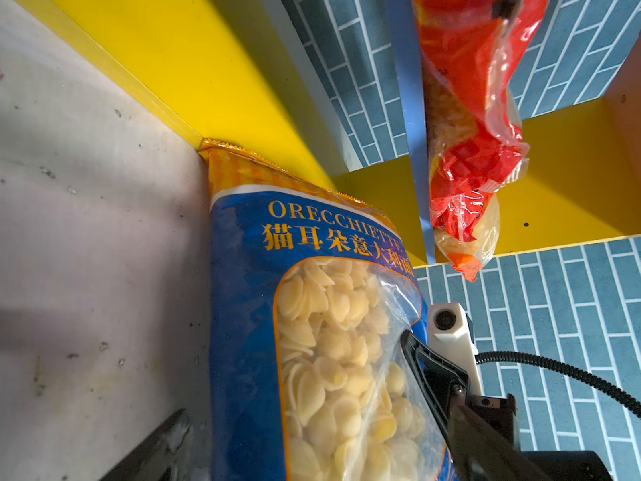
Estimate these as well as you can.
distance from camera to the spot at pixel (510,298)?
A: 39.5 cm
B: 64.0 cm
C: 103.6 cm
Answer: B
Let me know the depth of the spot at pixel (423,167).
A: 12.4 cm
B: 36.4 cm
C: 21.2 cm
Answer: C
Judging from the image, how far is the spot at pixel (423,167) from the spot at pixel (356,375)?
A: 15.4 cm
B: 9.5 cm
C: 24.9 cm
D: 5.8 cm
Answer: A
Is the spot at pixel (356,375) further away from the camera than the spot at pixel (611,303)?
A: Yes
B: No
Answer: B
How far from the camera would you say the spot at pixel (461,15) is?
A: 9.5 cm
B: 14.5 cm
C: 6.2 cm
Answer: A
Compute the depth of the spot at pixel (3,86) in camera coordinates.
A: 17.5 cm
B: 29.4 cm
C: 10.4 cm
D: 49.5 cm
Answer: C
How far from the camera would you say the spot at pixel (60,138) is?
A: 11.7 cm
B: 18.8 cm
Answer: A
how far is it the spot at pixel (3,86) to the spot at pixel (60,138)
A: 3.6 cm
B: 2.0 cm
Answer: B
